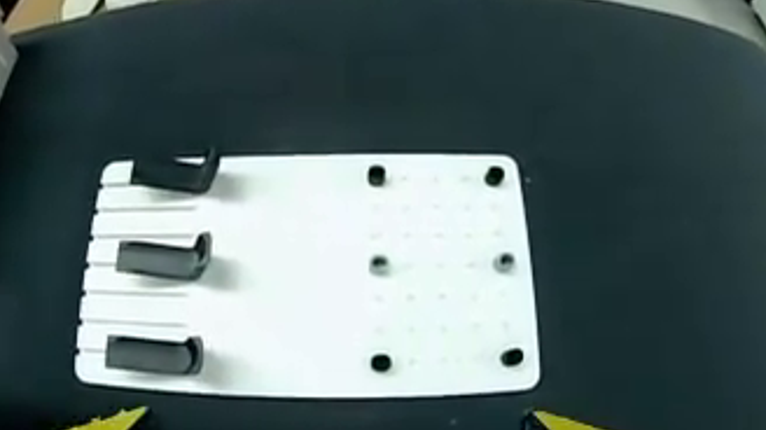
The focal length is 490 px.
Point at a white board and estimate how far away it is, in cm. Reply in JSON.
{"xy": [293, 309], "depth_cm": 29.9}
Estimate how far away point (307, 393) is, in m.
0.283
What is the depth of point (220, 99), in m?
0.364
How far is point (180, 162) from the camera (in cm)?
31.3
